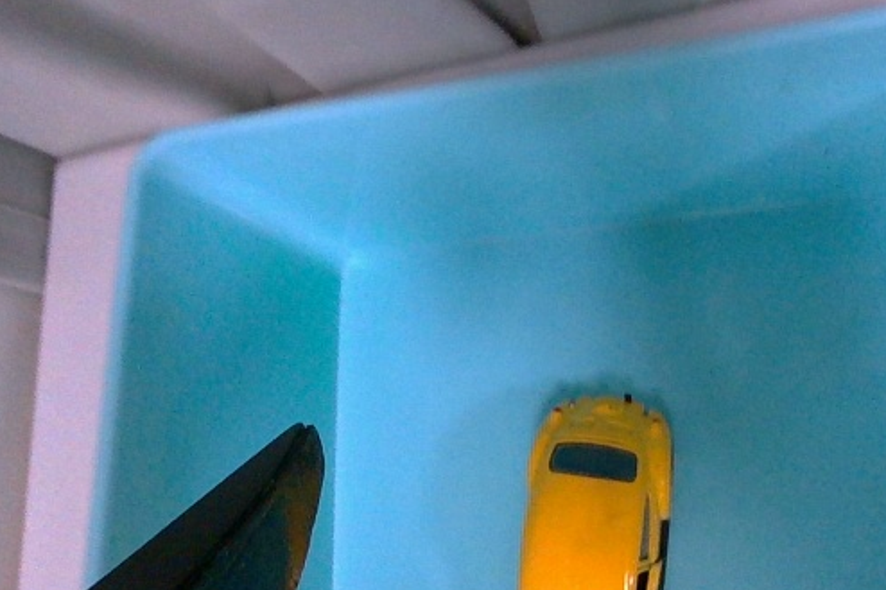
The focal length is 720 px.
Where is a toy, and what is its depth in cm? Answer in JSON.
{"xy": [590, 574], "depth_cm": 20.1}
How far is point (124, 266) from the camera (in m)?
0.195
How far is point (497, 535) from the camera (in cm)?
25.3
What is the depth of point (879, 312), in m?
0.240
